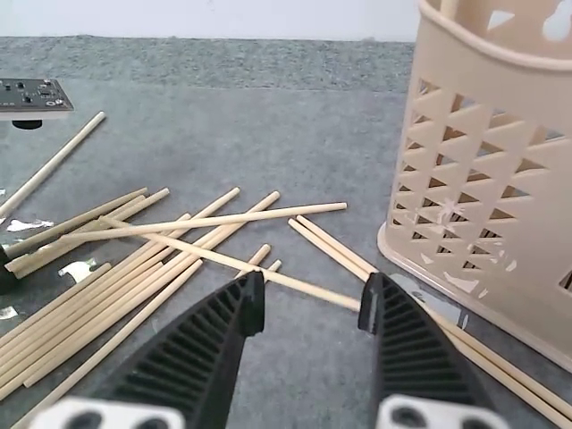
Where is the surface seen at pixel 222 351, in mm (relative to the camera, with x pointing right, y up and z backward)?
(-14, -33, -94)

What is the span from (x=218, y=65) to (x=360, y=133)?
0.564 feet

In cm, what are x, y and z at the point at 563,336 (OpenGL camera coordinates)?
(13.9, -6.2, -20.1)

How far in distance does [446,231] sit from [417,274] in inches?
1.88

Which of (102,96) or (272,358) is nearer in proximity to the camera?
(272,358)

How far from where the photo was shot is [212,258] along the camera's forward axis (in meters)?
0.270

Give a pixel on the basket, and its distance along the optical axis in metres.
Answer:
(483, 178), 0.172 metres

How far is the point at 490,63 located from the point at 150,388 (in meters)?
0.142

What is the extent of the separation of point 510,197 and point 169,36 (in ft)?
1.382

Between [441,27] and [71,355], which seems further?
[71,355]

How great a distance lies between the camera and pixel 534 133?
0.144 meters

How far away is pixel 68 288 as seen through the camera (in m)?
0.271

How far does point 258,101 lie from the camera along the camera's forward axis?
36.9cm

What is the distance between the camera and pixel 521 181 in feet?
0.526

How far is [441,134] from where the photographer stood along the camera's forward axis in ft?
0.567

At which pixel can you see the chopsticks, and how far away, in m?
[224,219], 0.286 m

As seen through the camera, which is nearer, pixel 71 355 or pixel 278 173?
pixel 71 355

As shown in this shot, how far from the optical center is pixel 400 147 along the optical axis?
0.199 meters

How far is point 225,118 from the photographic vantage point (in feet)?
1.180
